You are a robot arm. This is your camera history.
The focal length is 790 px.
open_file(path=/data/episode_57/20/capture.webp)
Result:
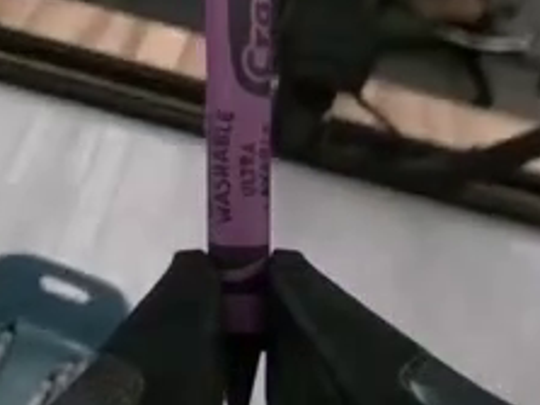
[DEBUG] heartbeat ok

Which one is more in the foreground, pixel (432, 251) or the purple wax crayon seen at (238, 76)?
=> the purple wax crayon seen at (238, 76)
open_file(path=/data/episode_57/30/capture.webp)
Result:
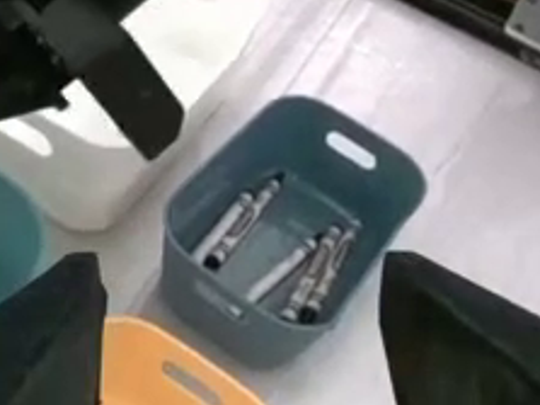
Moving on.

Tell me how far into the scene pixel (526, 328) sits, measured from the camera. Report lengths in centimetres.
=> 8.5 cm
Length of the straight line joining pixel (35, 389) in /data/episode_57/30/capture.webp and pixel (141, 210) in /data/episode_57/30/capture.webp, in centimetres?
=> 40.3 cm
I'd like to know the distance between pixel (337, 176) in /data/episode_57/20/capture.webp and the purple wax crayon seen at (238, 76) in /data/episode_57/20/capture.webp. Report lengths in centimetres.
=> 69.4 cm
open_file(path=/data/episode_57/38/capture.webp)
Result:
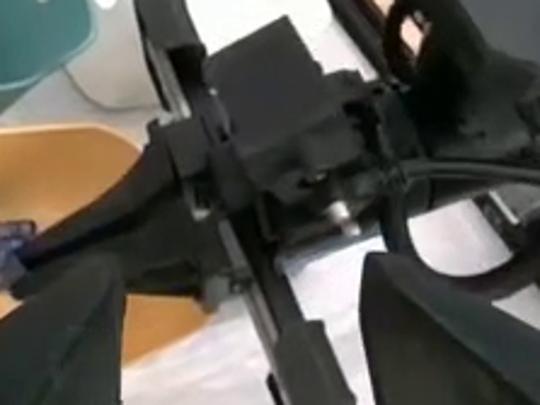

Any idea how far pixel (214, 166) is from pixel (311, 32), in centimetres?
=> 29.2 cm
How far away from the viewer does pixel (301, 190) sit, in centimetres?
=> 26.2 cm
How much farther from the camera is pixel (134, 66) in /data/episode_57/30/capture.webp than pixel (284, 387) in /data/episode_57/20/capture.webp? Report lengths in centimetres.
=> 16.5 cm
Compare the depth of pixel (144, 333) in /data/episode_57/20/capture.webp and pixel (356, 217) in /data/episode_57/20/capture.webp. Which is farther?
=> pixel (356, 217) in /data/episode_57/20/capture.webp
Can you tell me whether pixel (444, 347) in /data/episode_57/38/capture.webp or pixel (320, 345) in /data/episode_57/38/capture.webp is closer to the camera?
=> pixel (444, 347) in /data/episode_57/38/capture.webp
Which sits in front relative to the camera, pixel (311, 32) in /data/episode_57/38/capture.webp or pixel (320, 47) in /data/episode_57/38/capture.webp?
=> pixel (311, 32) in /data/episode_57/38/capture.webp
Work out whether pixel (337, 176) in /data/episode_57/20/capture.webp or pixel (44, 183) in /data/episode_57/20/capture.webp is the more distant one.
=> pixel (337, 176) in /data/episode_57/20/capture.webp
